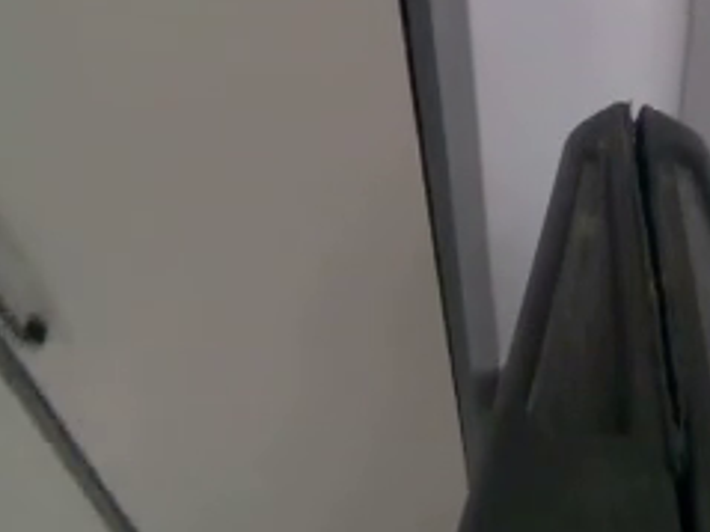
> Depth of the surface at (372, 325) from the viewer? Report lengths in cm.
53.9 cm.
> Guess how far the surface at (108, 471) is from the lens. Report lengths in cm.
67.0 cm.
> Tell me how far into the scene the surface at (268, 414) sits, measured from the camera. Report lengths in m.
0.612 m.
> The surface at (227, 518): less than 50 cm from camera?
No.
